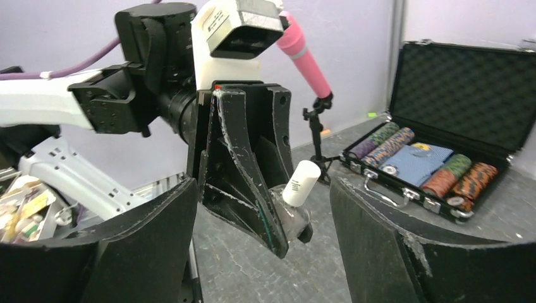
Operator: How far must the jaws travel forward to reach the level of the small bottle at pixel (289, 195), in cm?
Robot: 1.5 cm
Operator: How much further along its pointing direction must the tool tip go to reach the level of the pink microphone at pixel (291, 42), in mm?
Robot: 314 mm
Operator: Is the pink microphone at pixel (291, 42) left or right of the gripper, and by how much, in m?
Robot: right 0.039 m
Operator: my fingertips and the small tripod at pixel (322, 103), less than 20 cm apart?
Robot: no
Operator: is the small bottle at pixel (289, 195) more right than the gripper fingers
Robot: yes
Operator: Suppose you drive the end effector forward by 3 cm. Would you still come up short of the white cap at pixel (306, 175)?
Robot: no
